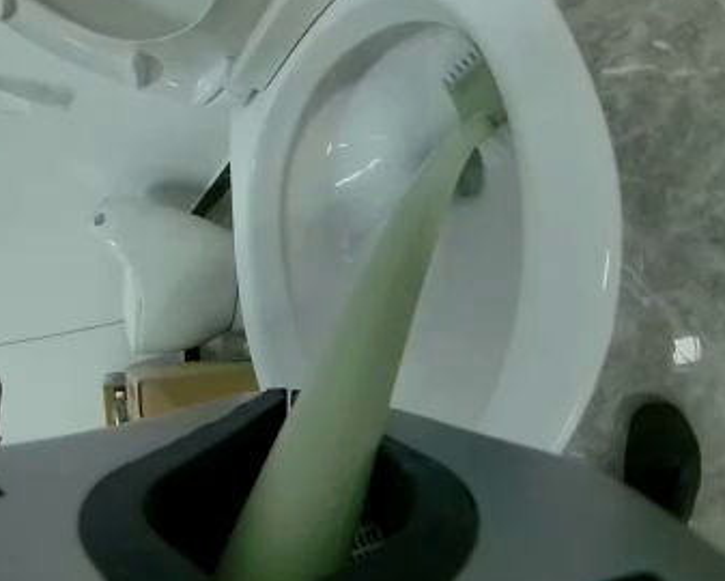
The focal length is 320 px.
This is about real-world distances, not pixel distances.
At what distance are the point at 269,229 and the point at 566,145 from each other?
0.981ft

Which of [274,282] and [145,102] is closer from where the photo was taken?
[274,282]

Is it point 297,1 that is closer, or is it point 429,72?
point 297,1

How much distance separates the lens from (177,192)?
51.48 inches

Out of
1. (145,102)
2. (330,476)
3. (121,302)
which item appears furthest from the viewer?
(121,302)

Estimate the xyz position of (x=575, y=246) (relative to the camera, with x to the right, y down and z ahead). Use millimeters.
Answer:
(86, -15, 124)

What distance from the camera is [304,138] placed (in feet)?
1.187

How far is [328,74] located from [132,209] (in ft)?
3.510

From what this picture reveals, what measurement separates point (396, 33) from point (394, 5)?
6.7 centimetres

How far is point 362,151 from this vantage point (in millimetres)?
387

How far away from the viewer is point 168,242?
1.055m

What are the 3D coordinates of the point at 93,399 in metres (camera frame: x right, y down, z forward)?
(-1.355, 0.639, 1.338)

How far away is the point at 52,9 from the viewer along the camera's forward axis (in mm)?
152

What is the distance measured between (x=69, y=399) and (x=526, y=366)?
197.6cm

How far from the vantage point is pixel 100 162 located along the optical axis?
0.912m

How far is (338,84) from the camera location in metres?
0.326

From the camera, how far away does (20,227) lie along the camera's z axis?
3.635ft

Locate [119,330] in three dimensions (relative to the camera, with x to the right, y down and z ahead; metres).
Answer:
(-1.289, 0.266, 1.467)

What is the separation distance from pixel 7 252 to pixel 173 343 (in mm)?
1111

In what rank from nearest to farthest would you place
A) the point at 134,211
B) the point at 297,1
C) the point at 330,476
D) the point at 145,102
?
the point at 330,476 < the point at 297,1 < the point at 145,102 < the point at 134,211

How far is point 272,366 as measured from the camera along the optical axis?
316 millimetres

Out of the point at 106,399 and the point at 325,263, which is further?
the point at 106,399

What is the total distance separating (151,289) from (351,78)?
1.070m
